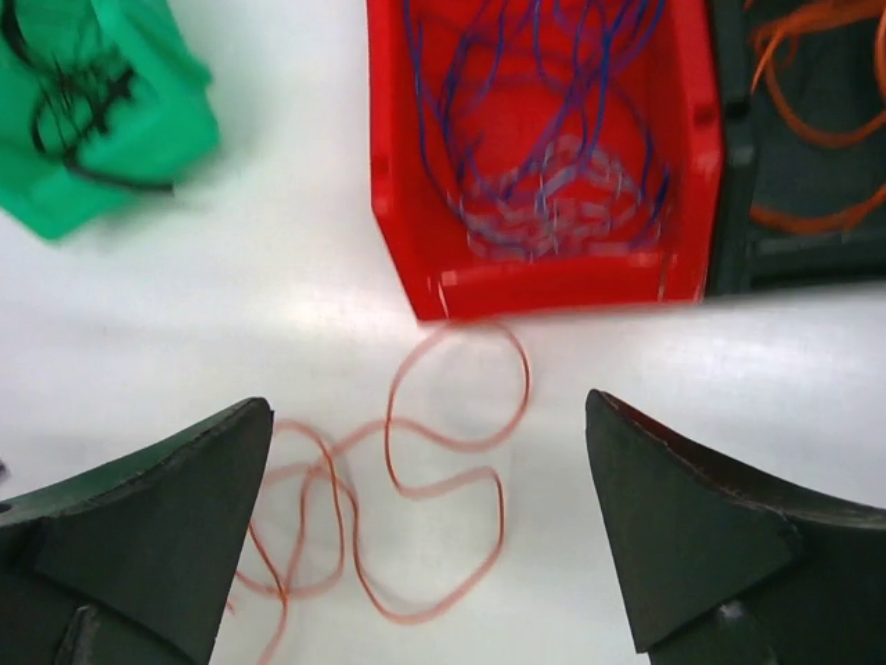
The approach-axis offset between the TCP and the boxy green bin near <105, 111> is 21.9 cm.
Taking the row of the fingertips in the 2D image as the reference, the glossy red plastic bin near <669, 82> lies above it.
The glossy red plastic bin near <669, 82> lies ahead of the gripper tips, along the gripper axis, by 10.9 cm.
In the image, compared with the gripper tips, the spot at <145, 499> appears lower.
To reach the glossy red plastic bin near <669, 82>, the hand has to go right.
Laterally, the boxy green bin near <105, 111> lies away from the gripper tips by 19.0 cm left.
